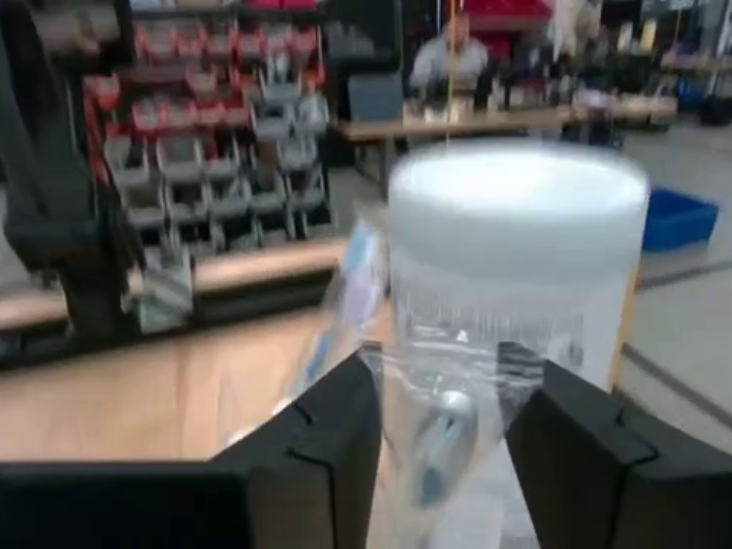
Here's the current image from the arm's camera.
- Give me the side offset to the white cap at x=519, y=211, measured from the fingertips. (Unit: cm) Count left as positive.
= -3.2
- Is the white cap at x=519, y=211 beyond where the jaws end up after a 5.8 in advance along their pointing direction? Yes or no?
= no
